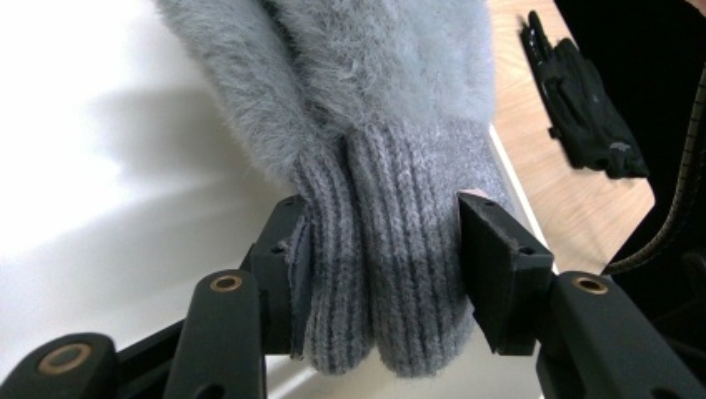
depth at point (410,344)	88 millimeters
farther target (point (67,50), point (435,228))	point (67,50)
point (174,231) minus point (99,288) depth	21 millimeters
